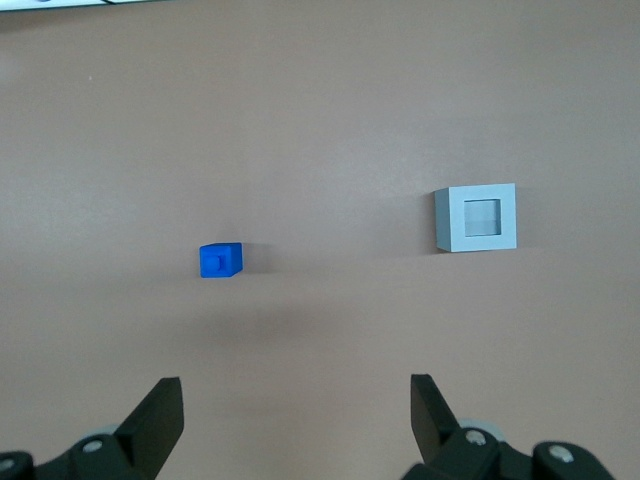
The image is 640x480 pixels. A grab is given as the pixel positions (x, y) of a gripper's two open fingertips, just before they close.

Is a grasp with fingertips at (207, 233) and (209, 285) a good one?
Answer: Yes

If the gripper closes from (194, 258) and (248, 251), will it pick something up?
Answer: Yes

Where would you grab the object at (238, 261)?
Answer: [[219, 234], [225, 285]]

